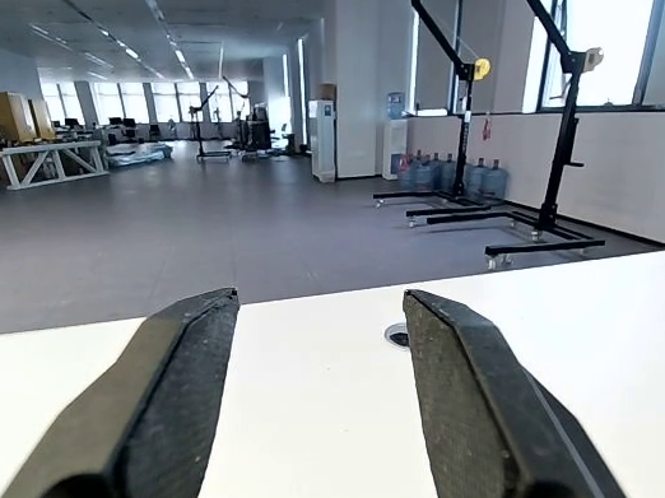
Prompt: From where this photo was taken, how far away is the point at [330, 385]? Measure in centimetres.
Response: Its depth is about 33.2 cm.

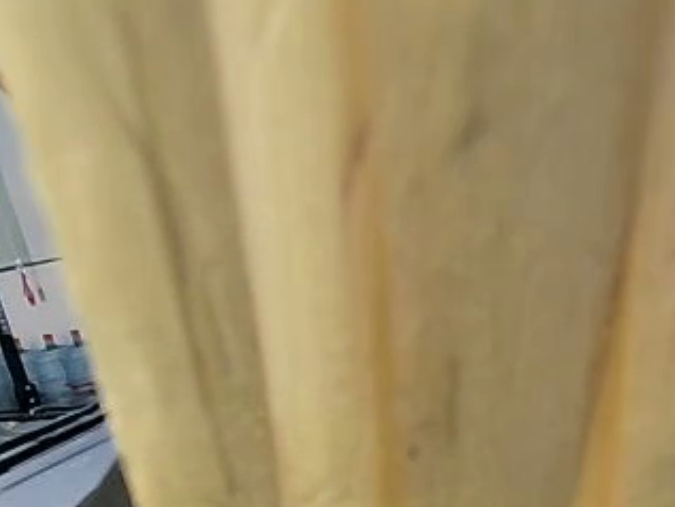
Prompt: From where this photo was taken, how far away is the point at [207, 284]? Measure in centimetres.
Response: Its depth is about 5.3 cm.

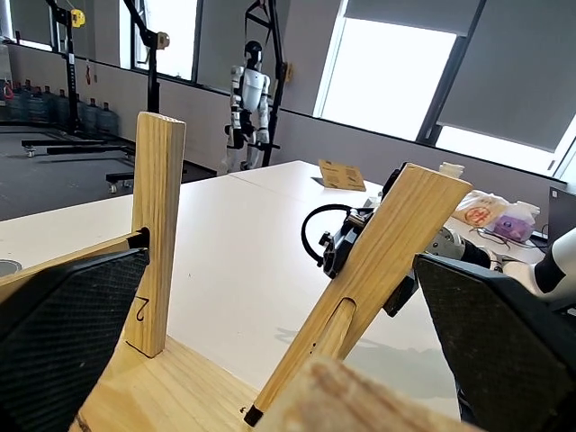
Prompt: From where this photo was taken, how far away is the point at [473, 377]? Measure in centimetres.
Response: Its depth is about 6.6 cm.

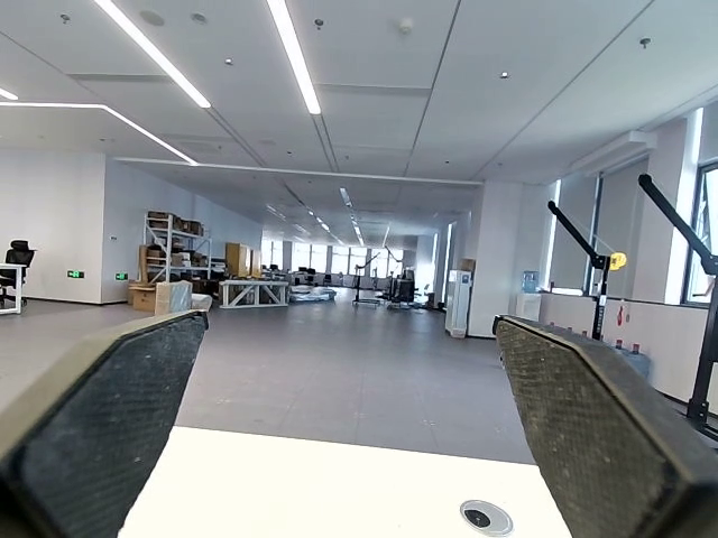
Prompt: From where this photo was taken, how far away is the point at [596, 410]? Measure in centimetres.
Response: Its depth is about 6.2 cm.

